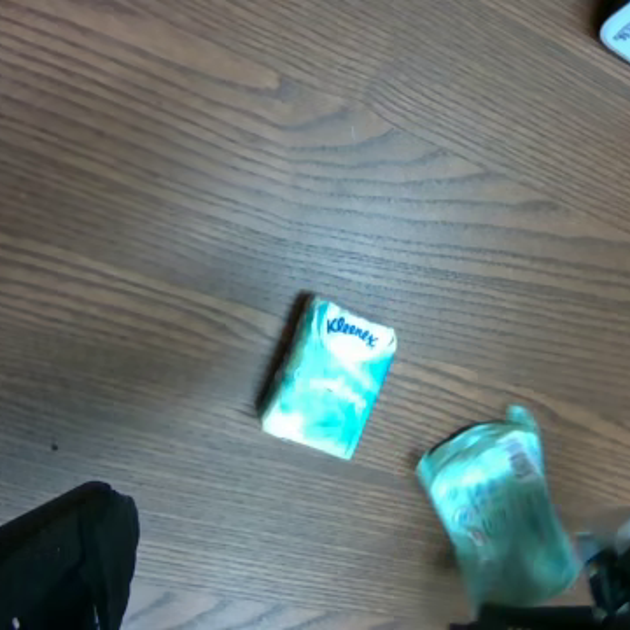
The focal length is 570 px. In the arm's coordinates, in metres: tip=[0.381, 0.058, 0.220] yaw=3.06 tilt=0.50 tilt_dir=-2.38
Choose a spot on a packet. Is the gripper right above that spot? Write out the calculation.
Packet: at (482, 473)
Where the gripper would land: (250, 338)
Error right in the picture: about 0.129 m
Error up in the picture: about -0.083 m
Picture right, in the arm's axes = (cos(yaw), sin(yaw)) = (cos(3.06), sin(3.06)) = (-0.997, 0.082)
Picture up, in the arm's axes = (-sin(yaw), cos(yaw)) = (-0.082, -0.997)
Move = error right * picture right + error up * picture up = 0.129 * (-0.997, 0.082) + (-0.083) * (-0.082, -0.997) = (-0.122, 0.093) m
Target = tip + move = (0.381, 0.058) + (-0.122, 0.093) = (0.259, 0.151) m
Length of the move = sqrt((-0.122)^2 + 0.093^2) = 0.153 m
Lined up (within 0.02 m)? 0.153 >= 0.02, so no
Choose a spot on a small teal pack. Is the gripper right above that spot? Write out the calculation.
Small teal pack: at (317, 408)
Where the gripper would land: (250, 338)
Error right in the picture: about 0.030 m
Error up in the picture: about -0.035 m
Picture right, in the arm's axes = (cos(yaw), sin(yaw)) = (cos(3.06), sin(3.06)) = (-0.997, 0.082)
Picture up, in the arm's axes = (-sin(yaw), cos(yaw)) = (-0.082, -0.997)
Move = error right * picture right + error up * picture up = 0.030 * (-0.997, 0.082) + (-0.035) * (-0.082, -0.997) = (-0.027, 0.037) m
Target = tip + move = (0.381, 0.058) + (-0.027, 0.037) = (0.354, 0.095) m
Length of the move = sqrt((-0.027)^2 + 0.037^2) = 0.046 m
Lined up (within 0.02 m)? 0.046 >= 0.02, so no
